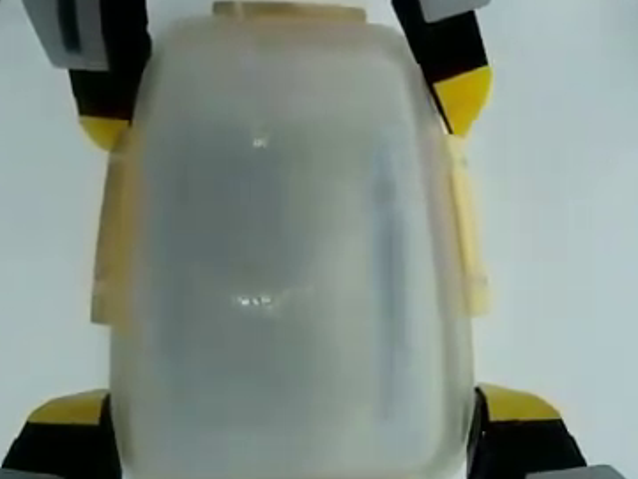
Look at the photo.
Query: I'd like the distance from the camera to the container at (285,260).
Result: about 13.9 cm
Query: I'd like the distance from the camera to the spot at (416,340).
Result: about 13.4 cm
Query: I'd like the distance from the camera to the spot at (317,122).
Result: about 14.9 cm
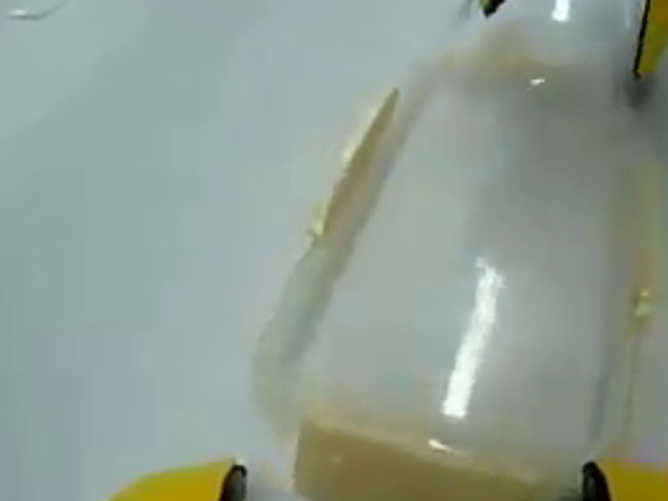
Query: I'd like the distance from the camera to the container at (471,286).
Result: about 17.2 cm
Query: I'd like the distance from the camera to the spot at (545,253).
Result: about 17.7 cm
Query: I'd like the distance from the camera to the tabletop at (21,232).
Result: about 21.1 cm
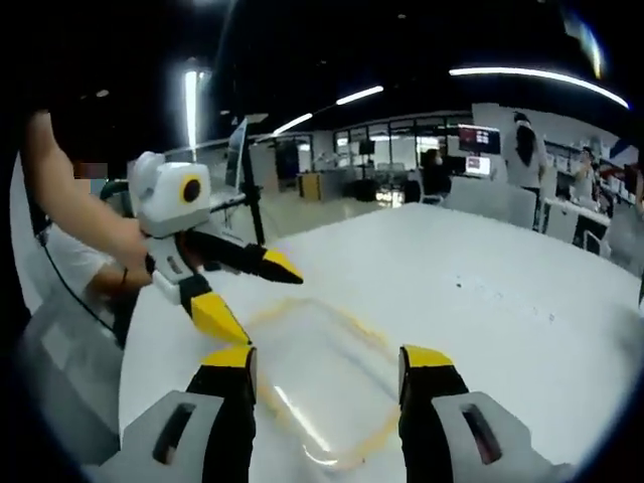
Query: I'd like the distance from the camera to the spot at (164,375).
Result: about 19.5 cm
Query: I'd like the distance from the camera to the container at (322,377).
Result: about 21.4 cm
Query: I'd like the distance from the camera to the spot at (324,221).
Result: about 348.6 cm
